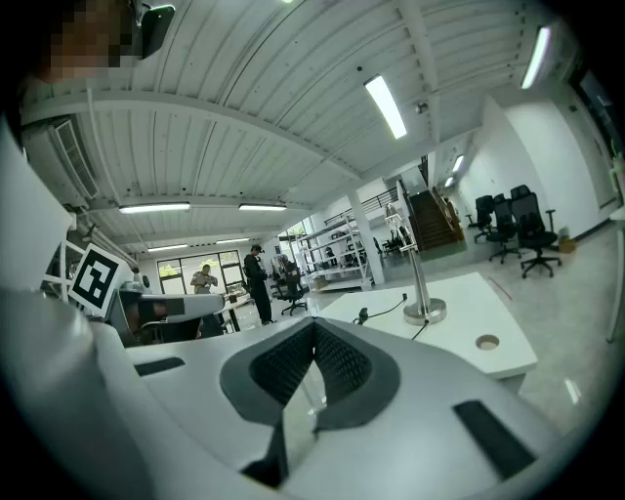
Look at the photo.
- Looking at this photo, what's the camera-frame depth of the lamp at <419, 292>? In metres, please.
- 0.41 m.
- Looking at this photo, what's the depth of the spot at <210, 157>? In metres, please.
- 1.72 m.
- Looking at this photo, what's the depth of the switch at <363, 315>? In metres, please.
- 0.52 m.
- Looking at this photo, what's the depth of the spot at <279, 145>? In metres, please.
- 1.96 m.
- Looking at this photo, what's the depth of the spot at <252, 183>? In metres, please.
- 2.69 m.
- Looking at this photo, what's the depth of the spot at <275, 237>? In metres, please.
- 5.35 m.
